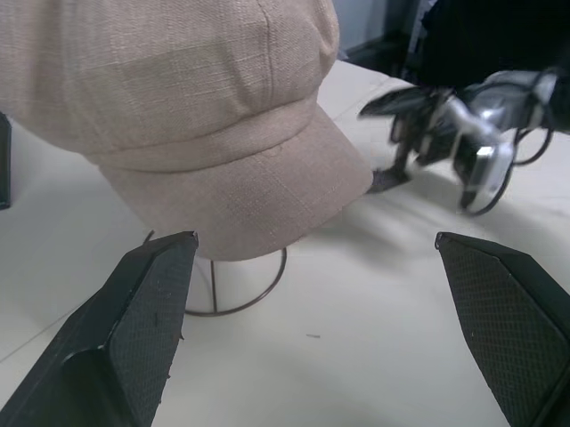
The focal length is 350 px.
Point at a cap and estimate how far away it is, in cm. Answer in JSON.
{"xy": [196, 116], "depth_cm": 15.4}
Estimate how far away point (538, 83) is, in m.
0.336
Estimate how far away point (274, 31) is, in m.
0.143
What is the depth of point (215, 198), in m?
0.185
